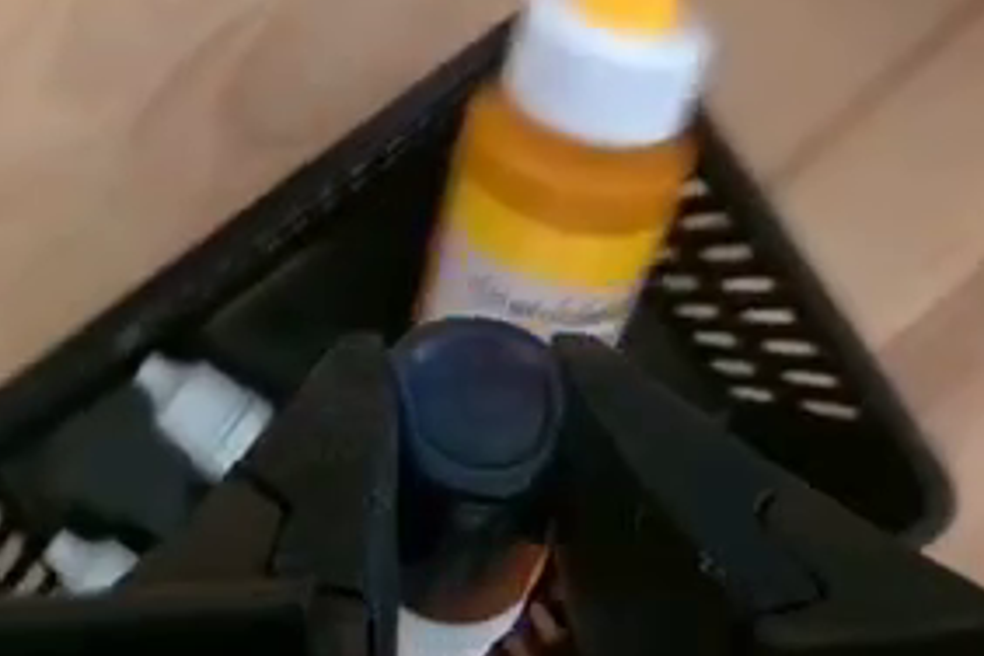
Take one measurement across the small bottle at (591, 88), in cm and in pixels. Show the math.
Physical size ~ 2.5 cm
Edges: (504, 68), (691, 111)
Size in the image = sqrt((691 - 504)**2 + (111 - 68)**2) = 192 px
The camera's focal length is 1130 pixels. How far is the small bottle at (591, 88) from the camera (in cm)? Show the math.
Distance = focal length * physical size / size in the image = 1130 * 2.5 / 192 = 14.7 cm
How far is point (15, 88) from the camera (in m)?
0.214
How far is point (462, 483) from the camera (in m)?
0.088
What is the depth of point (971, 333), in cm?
23.8
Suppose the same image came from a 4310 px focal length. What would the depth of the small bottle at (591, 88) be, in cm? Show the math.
Distance = focal length * physical size / size in the image = 4310 * 2.5 / 192 = 56.1 cm
